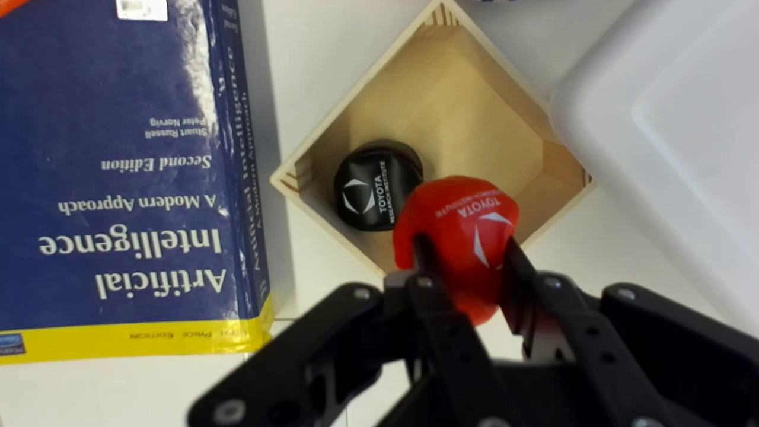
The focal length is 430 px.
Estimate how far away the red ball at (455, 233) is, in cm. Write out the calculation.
Physical size: about 4.5 cm
Opposite edges: (408, 198), (502, 268)
Apparent size = sqrt((502 - 408)^2 + (268 - 198)^2) = 117 px
Distance = focal length * physical size / apparent size = 430 * 4.5 / 117 = 16.5 cm
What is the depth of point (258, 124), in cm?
28.0
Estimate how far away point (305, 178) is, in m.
0.25
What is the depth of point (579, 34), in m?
0.28
